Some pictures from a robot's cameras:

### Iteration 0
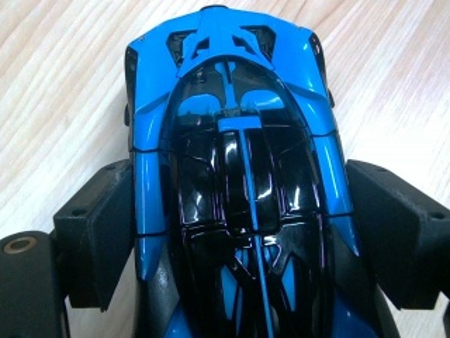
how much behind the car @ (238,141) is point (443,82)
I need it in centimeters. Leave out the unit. 7
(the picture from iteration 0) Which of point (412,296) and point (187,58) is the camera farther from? point (187,58)

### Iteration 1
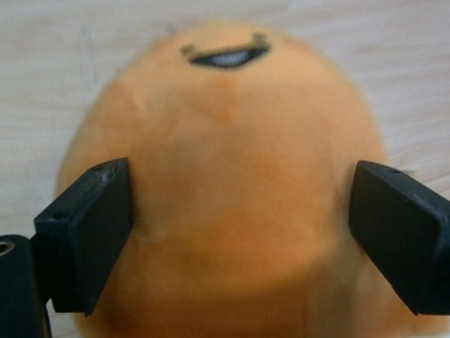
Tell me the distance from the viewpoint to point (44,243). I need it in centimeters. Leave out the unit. 6
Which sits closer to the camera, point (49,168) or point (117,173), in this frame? point (117,173)

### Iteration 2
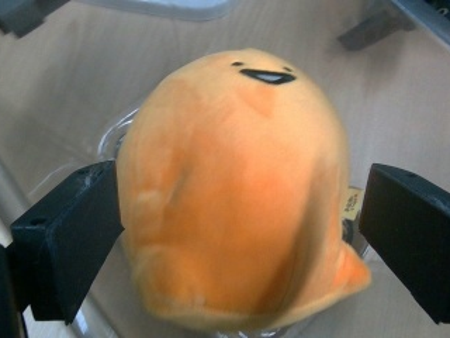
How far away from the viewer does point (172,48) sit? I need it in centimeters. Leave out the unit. 26
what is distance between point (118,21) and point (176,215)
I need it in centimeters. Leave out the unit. 22
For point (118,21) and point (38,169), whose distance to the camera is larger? point (118,21)
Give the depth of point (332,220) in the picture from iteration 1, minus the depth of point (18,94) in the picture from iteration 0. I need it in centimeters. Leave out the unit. -2
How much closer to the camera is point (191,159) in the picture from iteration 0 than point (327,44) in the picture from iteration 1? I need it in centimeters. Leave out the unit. 14
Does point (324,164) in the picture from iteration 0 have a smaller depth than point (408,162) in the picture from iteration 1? Yes
